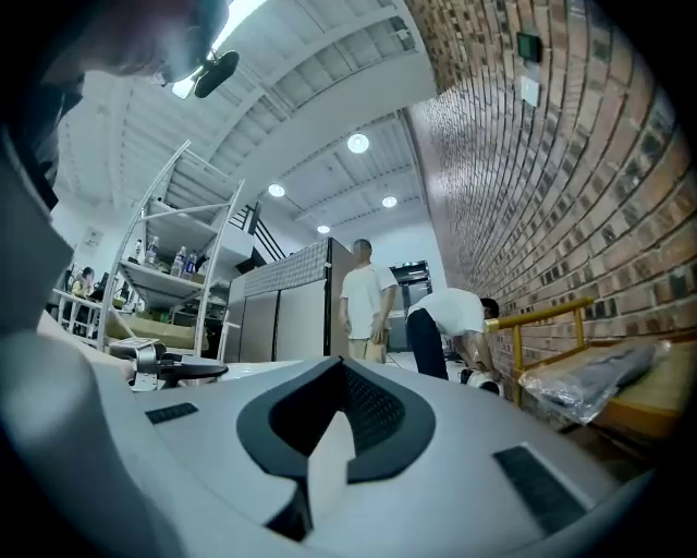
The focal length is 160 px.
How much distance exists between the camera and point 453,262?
2.917 m

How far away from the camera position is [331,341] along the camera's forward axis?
4.787 ft

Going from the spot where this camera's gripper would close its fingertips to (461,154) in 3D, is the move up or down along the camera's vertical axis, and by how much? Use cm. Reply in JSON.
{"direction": "up", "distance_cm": 109.5}

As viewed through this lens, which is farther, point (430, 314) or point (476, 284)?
point (476, 284)

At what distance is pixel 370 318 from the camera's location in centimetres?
132.7

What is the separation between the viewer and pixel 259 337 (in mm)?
2092

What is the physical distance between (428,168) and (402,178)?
8.191ft

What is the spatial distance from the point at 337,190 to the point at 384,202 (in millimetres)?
1836

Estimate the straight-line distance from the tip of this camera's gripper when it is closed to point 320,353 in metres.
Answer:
1.493

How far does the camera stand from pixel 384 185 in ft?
17.470

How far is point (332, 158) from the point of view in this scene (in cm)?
438.0

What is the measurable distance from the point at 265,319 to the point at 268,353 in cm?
46.4

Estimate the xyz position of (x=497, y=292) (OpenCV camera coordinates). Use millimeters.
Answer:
(1255, 134, 1060)

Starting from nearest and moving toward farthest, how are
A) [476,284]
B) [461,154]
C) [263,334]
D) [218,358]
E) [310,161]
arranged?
1. [218,358]
2. [461,154]
3. [476,284]
4. [263,334]
5. [310,161]

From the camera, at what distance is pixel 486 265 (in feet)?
4.042

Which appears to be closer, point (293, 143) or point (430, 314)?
point (430, 314)

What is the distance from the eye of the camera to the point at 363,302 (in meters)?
1.377

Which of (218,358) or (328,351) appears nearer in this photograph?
(218,358)

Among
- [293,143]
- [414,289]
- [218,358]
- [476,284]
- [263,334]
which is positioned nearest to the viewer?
[218,358]

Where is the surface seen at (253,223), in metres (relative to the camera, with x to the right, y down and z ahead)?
(-2.380, -1.371, 3.887)

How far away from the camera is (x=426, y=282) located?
5211mm

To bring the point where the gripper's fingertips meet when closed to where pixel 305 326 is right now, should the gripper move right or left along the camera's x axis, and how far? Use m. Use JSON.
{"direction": "left", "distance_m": 0.394}

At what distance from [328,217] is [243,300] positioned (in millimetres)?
5350

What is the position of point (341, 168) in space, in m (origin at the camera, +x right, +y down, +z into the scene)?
(-0.087, -3.470, 4.737)

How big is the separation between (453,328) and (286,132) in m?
2.249

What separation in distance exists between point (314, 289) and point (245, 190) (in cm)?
171.6

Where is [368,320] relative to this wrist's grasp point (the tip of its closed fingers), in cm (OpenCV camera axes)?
(21.0, 31.9, 122.5)
